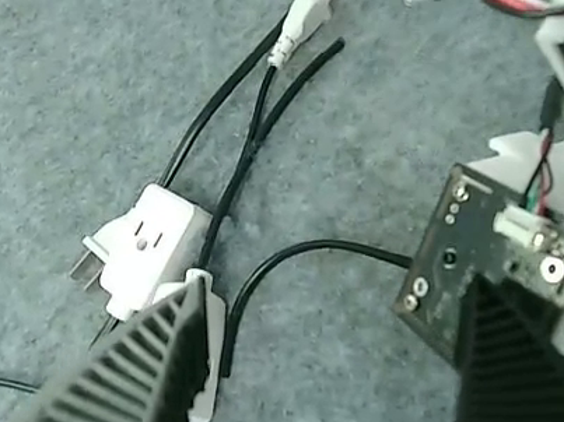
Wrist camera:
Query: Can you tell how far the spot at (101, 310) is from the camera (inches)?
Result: I'd say 11.1in.
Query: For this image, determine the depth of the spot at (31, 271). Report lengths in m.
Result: Close to 0.306m.
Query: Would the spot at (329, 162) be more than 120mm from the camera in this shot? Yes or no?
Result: yes
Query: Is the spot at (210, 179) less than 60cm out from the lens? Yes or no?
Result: yes
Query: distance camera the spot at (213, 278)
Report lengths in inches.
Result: Close to 10.5in.
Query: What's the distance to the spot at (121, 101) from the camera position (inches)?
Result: 13.0in from the camera.
